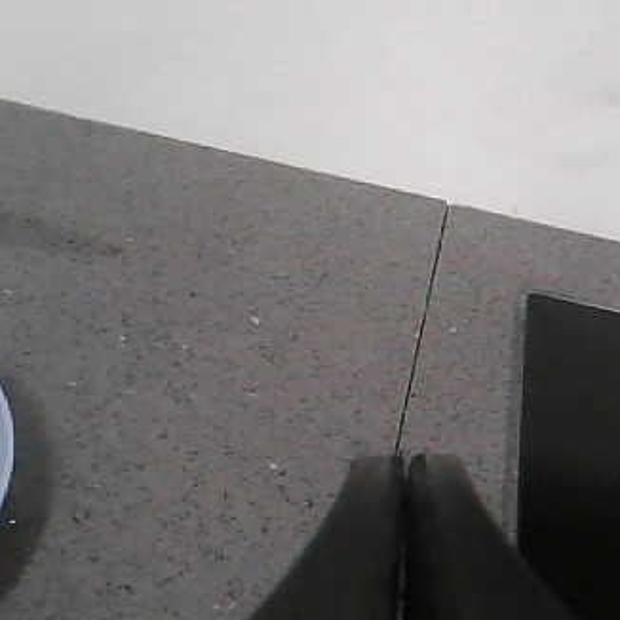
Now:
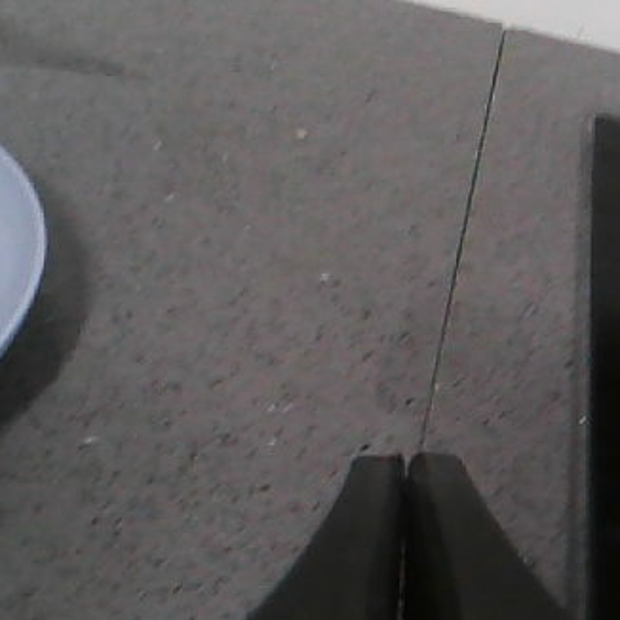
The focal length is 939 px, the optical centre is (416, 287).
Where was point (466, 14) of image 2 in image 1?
[413, 193]
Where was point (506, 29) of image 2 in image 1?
[448, 208]
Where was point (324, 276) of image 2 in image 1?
[272, 466]
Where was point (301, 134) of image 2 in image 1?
[255, 320]
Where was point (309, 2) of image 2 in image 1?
[267, 187]
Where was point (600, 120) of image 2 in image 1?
[532, 297]
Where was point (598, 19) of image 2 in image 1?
[531, 199]
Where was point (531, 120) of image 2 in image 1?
[469, 299]
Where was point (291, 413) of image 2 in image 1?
[235, 610]
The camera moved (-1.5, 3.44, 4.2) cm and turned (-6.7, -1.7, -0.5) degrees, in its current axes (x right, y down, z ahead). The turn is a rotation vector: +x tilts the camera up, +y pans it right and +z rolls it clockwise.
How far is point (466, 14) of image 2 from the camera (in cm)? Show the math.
Same point in image 1: (413, 193)
Lens distortion: small
Corrected for the turn = (413, 193) rotated by (6.7, 1.7, 0.5) degrees = (442, 80)
Disparity in y = 80 - 14 = 66 px
Pixels from centre = 80 - 287 = -207 px
Depth = (focal length × move down - pixels from centre × move ahead) / disparity = (939 × 3.44 - (-207) × 4.2) / 66 = (3230.16 - (-869.4)) / 66 = 4099.56 / 66 = 62.1 cm
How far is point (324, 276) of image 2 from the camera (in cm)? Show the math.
Same point in image 1: (272, 466)
Lens distortion: small
Corrected for the turn = (272, 466) rotated by (6.7, 1.7, 0.5) degrees = (301, 353)
Disparity in y = 353 - 276 = 77 px
Pixels from centre = 353 - 287 = 66 px
Depth = (focal length × move down - pixels from centre × move ahead) / disparity = (939 × 3.44 - 66 × 4.2) / 77 = (3230.16 - 277.2) / 77 = 2952.96 / 77 = 38.4 cm
